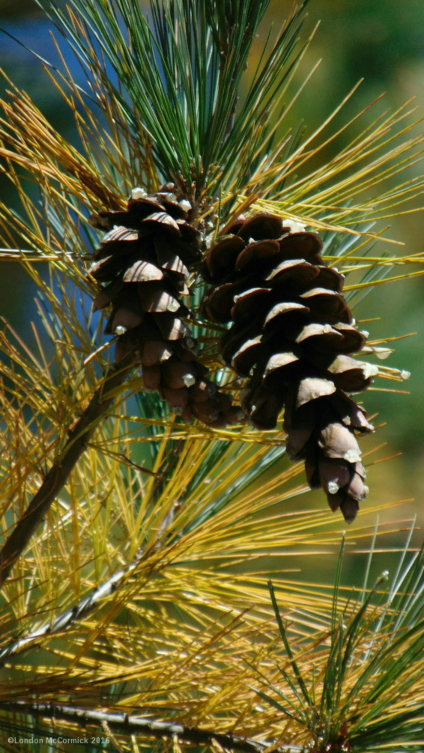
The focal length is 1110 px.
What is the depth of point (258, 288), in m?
0.45
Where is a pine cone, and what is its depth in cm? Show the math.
Location: (294, 346)
Edge pixels: (242, 215), (354, 516)
Apparent span = sqrt((354 - 242)^2 + (516 - 215)^2) = 321 px
True span ≈ 13.0 cm
Distance = focal length * true span / apparent span = 1110 * 13.0 / 321 = 45.0 cm
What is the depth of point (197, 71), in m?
0.51
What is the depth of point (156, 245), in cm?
46.1
